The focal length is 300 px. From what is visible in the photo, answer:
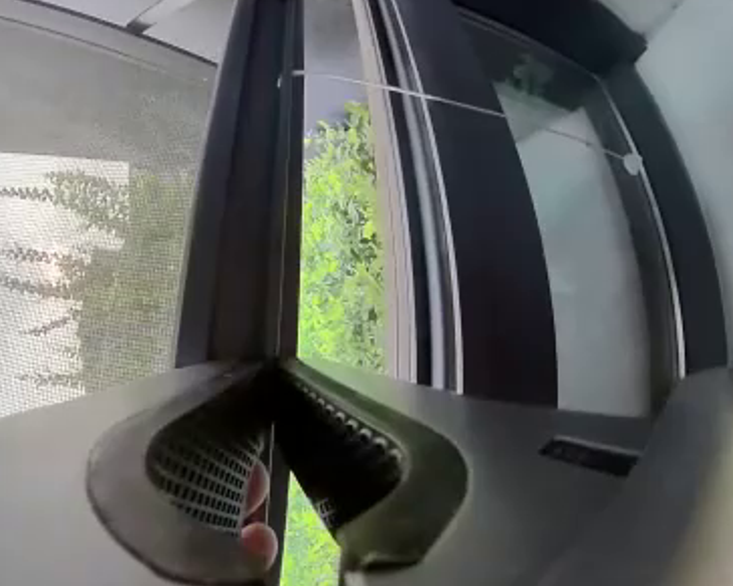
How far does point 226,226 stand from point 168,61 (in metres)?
0.504

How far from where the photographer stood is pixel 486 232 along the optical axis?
0.170 m

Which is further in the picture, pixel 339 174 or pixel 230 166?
pixel 339 174

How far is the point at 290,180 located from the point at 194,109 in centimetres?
48.4

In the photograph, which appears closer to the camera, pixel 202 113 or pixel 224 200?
pixel 224 200

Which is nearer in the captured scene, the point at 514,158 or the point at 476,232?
the point at 476,232

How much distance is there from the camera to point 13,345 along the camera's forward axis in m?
0.234

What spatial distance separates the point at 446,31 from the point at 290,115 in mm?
188

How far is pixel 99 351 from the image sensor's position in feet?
1.031

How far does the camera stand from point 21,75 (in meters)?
0.188

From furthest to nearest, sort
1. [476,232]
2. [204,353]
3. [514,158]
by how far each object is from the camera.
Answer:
[514,158]
[476,232]
[204,353]

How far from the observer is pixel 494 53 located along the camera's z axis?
0.480m

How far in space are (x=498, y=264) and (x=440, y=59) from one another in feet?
0.494

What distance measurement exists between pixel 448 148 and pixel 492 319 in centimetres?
9.6

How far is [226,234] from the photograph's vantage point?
0.359 feet

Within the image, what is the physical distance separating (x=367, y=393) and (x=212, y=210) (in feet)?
0.285

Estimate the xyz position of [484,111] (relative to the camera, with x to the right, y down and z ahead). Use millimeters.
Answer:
(91, -122, 196)

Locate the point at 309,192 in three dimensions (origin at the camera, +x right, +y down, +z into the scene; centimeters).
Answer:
(-11.9, -21.5, 63.0)

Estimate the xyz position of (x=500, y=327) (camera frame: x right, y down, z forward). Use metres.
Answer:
(0.069, 0.019, 0.165)

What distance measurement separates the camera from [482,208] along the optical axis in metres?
0.172

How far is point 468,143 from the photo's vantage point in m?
0.177

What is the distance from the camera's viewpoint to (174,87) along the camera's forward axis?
1.278 ft

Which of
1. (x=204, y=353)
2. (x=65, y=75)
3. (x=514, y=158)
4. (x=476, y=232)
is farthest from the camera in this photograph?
(x=65, y=75)
